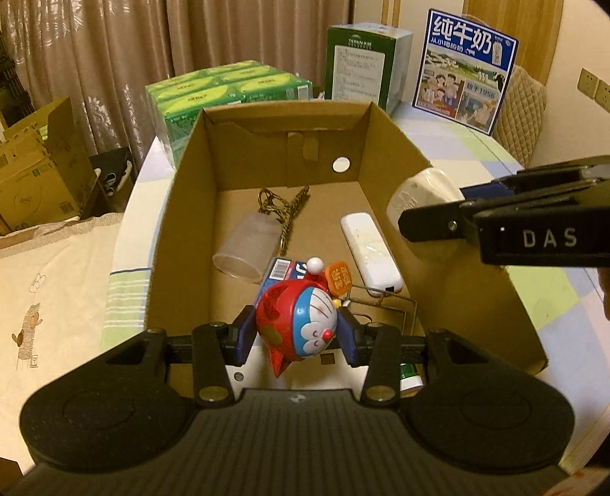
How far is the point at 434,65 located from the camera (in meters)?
0.53

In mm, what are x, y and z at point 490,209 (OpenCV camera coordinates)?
(78, -14, 96)

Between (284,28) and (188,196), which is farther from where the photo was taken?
(284,28)

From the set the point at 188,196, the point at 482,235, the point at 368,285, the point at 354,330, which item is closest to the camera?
the point at 482,235

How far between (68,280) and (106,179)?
2.514 feet

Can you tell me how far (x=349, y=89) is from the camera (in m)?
0.47

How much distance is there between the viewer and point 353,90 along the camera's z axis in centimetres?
47.2

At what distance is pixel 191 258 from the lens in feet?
0.73

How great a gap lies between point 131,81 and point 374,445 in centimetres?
161.3

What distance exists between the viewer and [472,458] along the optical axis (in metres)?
0.03

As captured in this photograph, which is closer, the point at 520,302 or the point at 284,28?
the point at 520,302

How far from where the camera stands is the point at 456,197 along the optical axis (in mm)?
137

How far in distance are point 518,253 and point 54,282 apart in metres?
0.92

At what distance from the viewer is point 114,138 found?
4.266 ft

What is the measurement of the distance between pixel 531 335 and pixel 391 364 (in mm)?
122

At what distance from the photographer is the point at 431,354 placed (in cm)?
7.8

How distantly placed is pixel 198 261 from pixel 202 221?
5.3 centimetres

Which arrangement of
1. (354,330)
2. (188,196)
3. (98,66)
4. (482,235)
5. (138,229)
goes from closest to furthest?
(482,235) → (354,330) → (188,196) → (138,229) → (98,66)

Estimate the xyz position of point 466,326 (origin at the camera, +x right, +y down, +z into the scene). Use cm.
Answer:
(13.0, 6.4, 18.6)

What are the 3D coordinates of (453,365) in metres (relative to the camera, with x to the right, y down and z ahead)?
(0.044, 0.034, 0.066)

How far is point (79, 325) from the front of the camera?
1.663 feet

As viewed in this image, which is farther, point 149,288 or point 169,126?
point 169,126

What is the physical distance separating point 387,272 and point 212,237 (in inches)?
7.80
